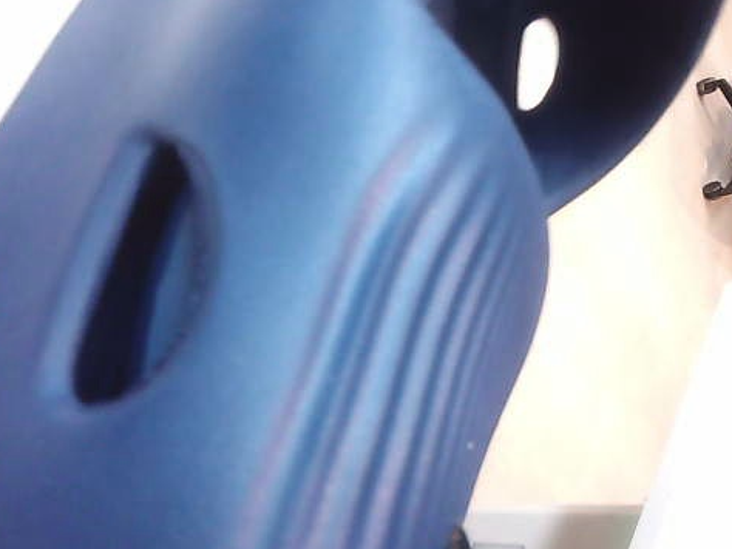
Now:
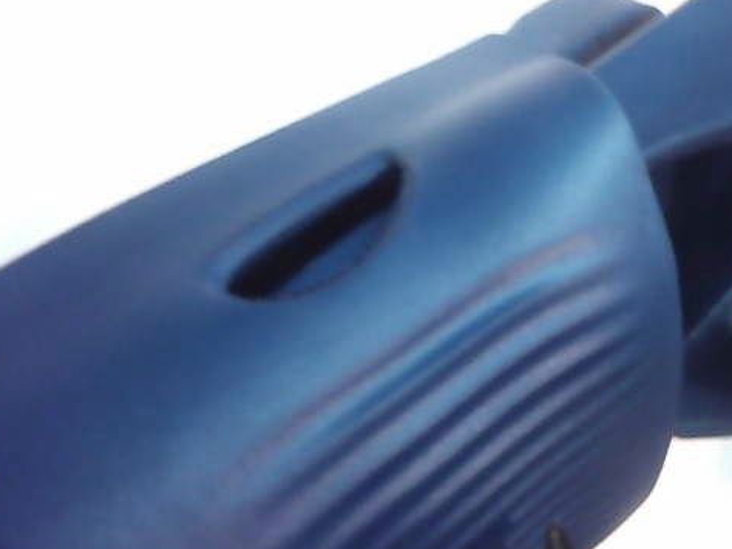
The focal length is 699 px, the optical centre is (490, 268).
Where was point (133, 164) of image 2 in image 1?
out of view
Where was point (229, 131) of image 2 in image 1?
out of view
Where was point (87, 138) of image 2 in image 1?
out of view
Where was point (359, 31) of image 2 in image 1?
out of view
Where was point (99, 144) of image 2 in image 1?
out of view
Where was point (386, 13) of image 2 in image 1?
out of view
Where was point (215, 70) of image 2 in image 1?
out of view
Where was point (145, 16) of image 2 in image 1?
out of view
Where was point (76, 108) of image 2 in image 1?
out of view
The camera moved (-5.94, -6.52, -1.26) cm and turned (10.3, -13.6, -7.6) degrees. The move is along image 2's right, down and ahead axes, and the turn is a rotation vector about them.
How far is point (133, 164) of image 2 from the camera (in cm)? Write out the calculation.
Same point in image 1: out of view, so can't triangulate
Depth ~ 17.3 cm
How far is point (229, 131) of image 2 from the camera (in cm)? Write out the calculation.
Same point in image 1: out of view, so can't triangulate
Depth ~ 18.8 cm
